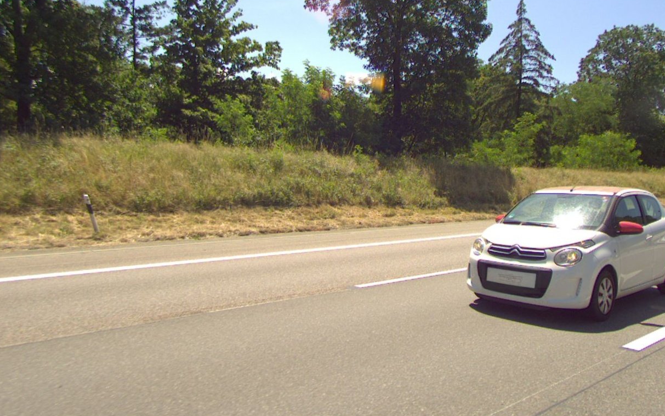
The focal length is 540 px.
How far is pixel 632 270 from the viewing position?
6576 millimetres

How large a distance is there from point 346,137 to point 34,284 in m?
19.7

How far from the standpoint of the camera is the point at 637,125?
61.7 meters

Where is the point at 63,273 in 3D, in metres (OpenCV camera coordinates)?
(-4.39, 1.03, 8.86)

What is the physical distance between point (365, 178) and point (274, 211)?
5809 millimetres

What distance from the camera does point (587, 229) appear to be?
251 inches

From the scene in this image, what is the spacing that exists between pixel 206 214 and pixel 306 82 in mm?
13882

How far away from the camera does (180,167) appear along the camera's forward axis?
1766 centimetres

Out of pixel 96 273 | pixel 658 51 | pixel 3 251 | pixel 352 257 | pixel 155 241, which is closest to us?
pixel 96 273

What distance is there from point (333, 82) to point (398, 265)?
18802 millimetres

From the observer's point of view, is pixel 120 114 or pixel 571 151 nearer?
pixel 120 114

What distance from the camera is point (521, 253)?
21.8ft

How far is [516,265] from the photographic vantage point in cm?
654

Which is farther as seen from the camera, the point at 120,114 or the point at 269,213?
the point at 120,114

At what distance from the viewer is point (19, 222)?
13.1 metres

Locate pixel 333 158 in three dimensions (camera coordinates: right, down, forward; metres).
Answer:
(0.05, -2.05, 23.24)

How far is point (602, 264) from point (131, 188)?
1313cm

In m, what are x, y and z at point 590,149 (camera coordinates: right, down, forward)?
(21.73, -4.78, 46.20)

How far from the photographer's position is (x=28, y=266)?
9563mm

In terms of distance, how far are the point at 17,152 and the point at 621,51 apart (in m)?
66.0

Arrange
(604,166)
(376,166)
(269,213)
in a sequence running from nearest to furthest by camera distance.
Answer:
1. (269,213)
2. (376,166)
3. (604,166)

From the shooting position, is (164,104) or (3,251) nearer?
(3,251)

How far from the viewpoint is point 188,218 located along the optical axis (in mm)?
15758
